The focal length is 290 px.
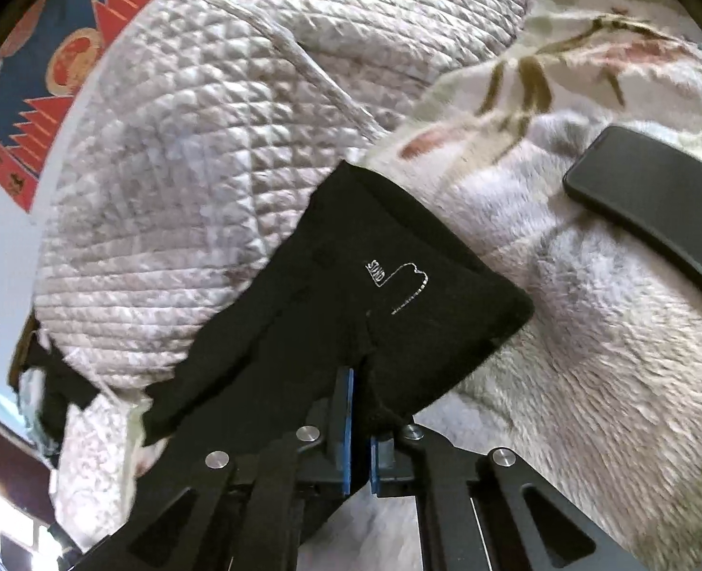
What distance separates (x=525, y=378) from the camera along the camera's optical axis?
0.109 metres

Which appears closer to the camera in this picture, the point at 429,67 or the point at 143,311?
the point at 429,67

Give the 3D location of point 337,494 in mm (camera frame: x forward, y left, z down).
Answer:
(64, 4, 56)

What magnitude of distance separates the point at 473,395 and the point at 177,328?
501mm

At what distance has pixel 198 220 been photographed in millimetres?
391

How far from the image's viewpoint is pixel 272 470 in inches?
2.50

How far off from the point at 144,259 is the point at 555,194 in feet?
1.825

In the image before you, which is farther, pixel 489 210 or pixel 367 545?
pixel 489 210

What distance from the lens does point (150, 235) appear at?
1.316 feet

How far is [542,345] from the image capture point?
0.353 feet

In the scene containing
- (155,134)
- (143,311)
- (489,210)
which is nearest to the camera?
(489,210)

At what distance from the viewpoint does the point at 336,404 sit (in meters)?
0.096

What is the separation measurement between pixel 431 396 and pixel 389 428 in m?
0.035

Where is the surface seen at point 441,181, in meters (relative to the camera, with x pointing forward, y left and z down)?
(0.211, -0.070, -0.082)

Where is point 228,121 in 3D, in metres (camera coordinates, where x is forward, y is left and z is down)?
(0.312, 0.158, -0.214)

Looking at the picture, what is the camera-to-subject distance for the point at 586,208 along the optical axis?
0.114 m

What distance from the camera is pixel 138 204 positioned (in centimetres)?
36.5

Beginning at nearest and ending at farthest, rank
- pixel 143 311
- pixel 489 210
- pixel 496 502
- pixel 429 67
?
1. pixel 496 502
2. pixel 489 210
3. pixel 429 67
4. pixel 143 311

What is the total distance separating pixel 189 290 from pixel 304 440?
44.9cm

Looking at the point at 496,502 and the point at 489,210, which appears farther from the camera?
the point at 489,210

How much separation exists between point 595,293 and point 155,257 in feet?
1.802

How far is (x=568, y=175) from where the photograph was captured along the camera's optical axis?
12.4 centimetres

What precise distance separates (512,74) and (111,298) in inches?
28.03
